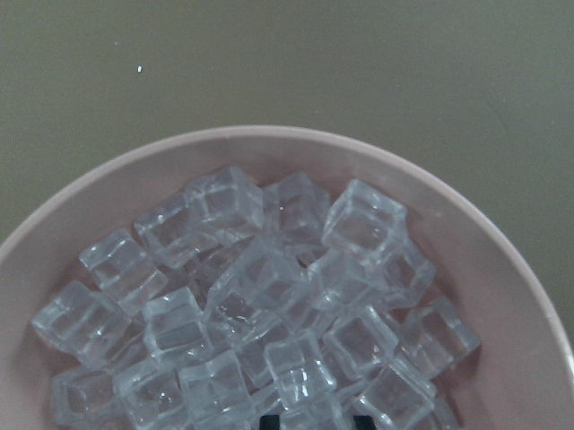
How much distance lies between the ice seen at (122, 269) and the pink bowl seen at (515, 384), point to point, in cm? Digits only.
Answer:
15.2
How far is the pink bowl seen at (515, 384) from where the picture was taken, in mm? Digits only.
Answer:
151
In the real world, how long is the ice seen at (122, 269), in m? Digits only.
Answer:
0.029
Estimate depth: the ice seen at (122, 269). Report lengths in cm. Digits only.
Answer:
15.9
